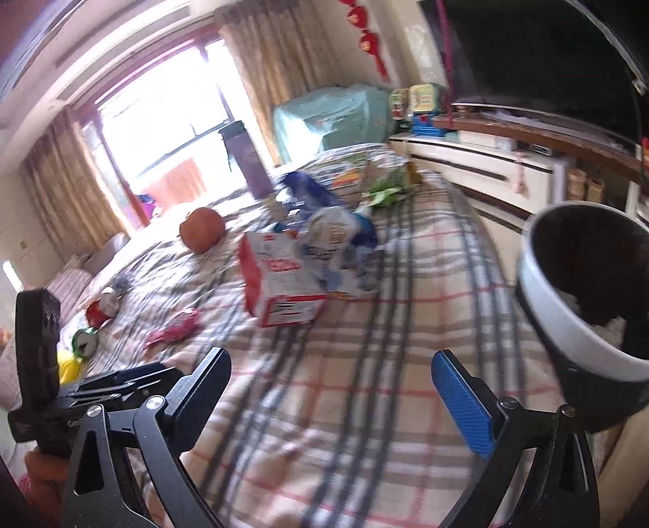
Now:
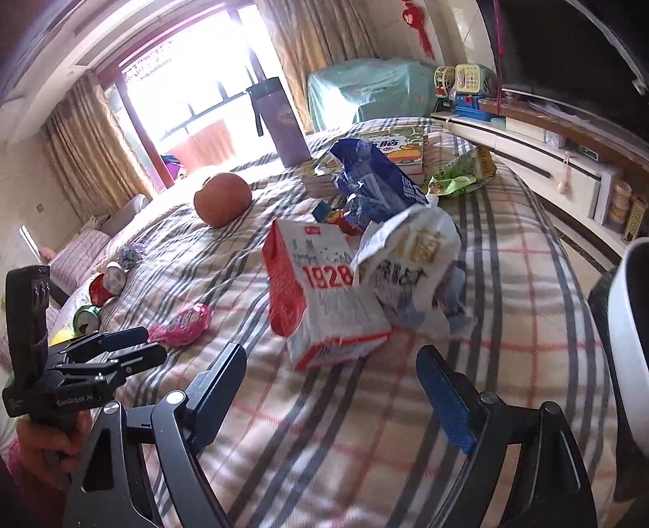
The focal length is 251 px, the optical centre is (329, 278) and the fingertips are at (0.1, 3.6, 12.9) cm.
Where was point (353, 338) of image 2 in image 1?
[297, 297]
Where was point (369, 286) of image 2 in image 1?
[307, 268]
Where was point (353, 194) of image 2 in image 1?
[295, 209]
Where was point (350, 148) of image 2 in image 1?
[293, 180]
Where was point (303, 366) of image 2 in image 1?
[265, 324]
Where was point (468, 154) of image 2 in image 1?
[397, 169]
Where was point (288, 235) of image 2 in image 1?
[252, 241]
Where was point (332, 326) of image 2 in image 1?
[281, 290]
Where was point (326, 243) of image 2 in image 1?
[279, 245]
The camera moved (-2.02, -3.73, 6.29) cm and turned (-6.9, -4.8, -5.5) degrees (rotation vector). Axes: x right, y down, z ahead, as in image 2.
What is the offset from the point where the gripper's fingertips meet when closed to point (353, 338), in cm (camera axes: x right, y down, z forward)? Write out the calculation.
In image 1: (297, 297)
Lens distortion: small
Corrected for the turn = (297, 297) rotated by (6.9, 4.8, 5.5) degrees = (318, 265)
Shift in y = 265 − 338 = -73 px
Pixels from centre = 265 − 278 = -13 px
Depth = (focal length × move down − pixels from centre × move ahead) / shift = (251 × (-3.73) − (-13) × 6.29) / (-73) = (-936.23 − (-81.77)) / (-73) = -854.46 / (-73) = 11.7 cm
Right of the camera = (x − centre x) × depth / focal length = (353 − 329) × 11.7 / 251 = 1.1 cm
Down from the camera = (y − centre y) × depth / focal length = (338 − 278) × 11.7 / 251 = 2.8 cm
From the fingertips = (right, down, depth) − fingertips = (1.1, 2.8, 11.7) − (0.1, 3.6, 12.9) = (1.0, -0.8, -1.2) cm
Would closing now pinch that exact spot? maybe
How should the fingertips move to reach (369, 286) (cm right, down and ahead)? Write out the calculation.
In image 1: (307, 268)
Lens distortion: small
Corrected for the turn = (307, 268) rotated by (6.9, 4.8, 5.5) degrees = (330, 236)
Shift in y = 236 − 286 = -50 px
Pixels from centre = 236 − 278 = -42 px
Depth = (focal length × move down − pixels from centre × move ahead) / shift = (251 × (-3.73) − (-42) × 6.29) / (-50) = (-936.23 − (-264.18)) / (-50) = -672.05 / (-50) = 13.4 cm
Right of the camera = (x − centre x) × depth / focal length = (369 − 329) × 13.4 / 251 = 2.1 cm
Down from the camera = (y − centre y) × depth / focal length = (286 − 278) × 13.4 / 251 = 0.4 cm
From the fingertips = (right, down, depth) − fingertips = (2.1, 0.4, 13.4) − (0.1, 3.6, 12.9) = (2.0, -3.2, 0.5) cm
Would closing now pinch that exact spot? no
